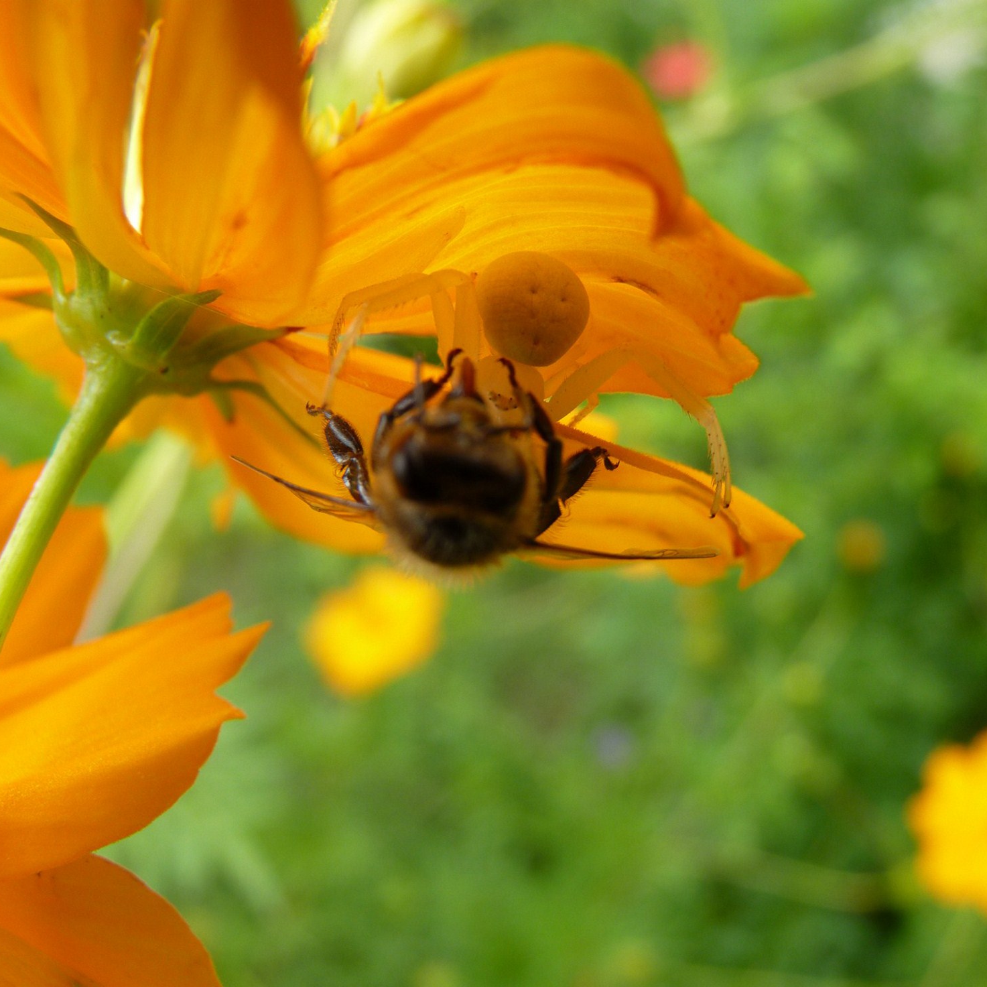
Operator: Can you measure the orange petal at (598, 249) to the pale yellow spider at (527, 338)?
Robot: Somewhere around 0.5 cm.
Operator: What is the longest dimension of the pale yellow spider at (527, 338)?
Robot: Looks like 1.6 cm.
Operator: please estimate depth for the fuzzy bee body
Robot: Roughly 8.5 cm from the viewpoint.
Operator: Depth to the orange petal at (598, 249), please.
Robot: The depth is 7.6 cm.
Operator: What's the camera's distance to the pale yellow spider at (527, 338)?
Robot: The camera is 7.4 cm from the pale yellow spider at (527, 338).
